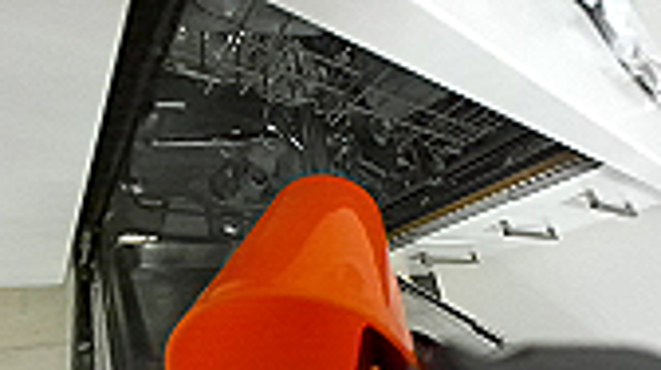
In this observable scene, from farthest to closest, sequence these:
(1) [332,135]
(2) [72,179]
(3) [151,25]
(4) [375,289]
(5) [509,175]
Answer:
1. (1) [332,135]
2. (5) [509,175]
3. (2) [72,179]
4. (3) [151,25]
5. (4) [375,289]

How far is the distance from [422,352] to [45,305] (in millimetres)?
941

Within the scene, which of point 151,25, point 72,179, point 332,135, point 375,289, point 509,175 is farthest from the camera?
point 332,135

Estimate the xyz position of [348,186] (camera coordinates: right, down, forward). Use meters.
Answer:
(0.008, 0.001, 0.164)

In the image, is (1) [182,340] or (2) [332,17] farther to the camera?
(2) [332,17]

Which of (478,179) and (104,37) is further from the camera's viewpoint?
(478,179)

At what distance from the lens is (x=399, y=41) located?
208 millimetres

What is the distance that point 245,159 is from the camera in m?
0.971

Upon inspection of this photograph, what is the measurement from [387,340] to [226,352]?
6.1 cm

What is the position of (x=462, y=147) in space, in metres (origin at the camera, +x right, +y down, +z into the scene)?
(0.255, -0.072, 0.689)

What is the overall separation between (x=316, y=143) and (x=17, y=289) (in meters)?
0.789

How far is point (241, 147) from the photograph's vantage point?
98.0 centimetres

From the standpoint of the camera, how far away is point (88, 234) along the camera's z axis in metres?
0.613

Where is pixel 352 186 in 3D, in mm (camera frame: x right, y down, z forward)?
(10, 1, 165)

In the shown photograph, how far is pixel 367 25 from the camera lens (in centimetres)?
19.4

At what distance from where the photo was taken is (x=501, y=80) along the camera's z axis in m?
0.259

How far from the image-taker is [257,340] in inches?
5.20

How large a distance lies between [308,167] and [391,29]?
0.874 meters

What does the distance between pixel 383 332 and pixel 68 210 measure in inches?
19.16

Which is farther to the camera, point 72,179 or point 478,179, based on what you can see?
point 478,179

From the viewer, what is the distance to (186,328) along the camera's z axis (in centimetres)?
11.5

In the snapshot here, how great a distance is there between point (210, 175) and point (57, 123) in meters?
0.602

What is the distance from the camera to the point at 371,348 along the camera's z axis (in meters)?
0.106
